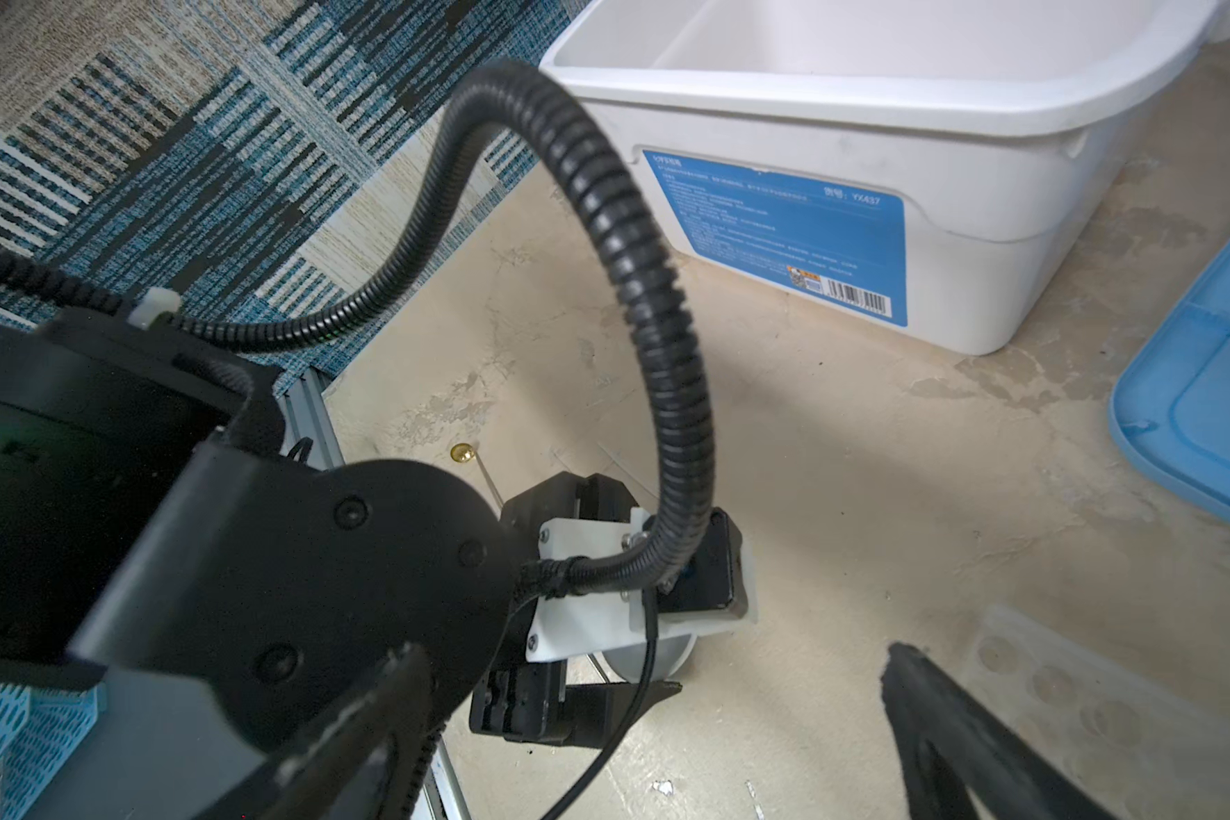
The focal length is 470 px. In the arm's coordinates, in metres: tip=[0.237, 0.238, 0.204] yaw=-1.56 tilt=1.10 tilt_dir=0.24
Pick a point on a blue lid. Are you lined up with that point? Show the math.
Blue lid: pixel (1212, 406)
Going straight down, the gripper lands at: (804, 716)
Offset right in the image ≈ 0.211 m
Offset up in the image ≈ 0.112 m
Image right, in the arm's axes = (cos(yaw), sin(yaw)) = (cos(-1.56), sin(-1.56)) = (0.011, -1.000)
Image up, in the arm's axes = (-sin(yaw), cos(yaw)) = (1.000, 0.011)
Move = offset right × image right + offset up × image up = 0.211 × (0.011, -1.000) + 0.112 × (1.000, 0.011) = (0.114, -0.210) m
Target = tip + move = (0.237, 0.238) + (0.114, -0.210) = (0.351, 0.028) m
Distance to move = √(0.114² + (-0.210)²) = 0.239 m
Lined up (within 0.02 m)? 0.239 ≥ 0.02, so no
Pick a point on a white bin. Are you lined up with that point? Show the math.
White bin: pixel (874, 151)
Going straight down, the gripper lands at: (804, 716)
Offset right in the image ≈ 0.085 m
Offset up in the image ≈ 0.181 m
Image right, in the arm's axes = (cos(yaw), sin(yaw)) = (cos(-1.56), sin(-1.56)) = (0.011, -1.000)
Image up, in the arm's axes = (-sin(yaw), cos(yaw)) = (1.000, 0.011)
Move = offset right × image right + offset up × image up = 0.085 × (0.011, -1.000) + 0.181 × (1.000, 0.011) = (0.182, -0.083) m
Target = tip + move = (0.237, 0.238) + (0.182, -0.083) = (0.419, 0.155) m
Distance to move = √(0.182² + (-0.083)²) = 0.200 m
Lined up (within 0.02 m)? 0.200 ≥ 0.02, so no
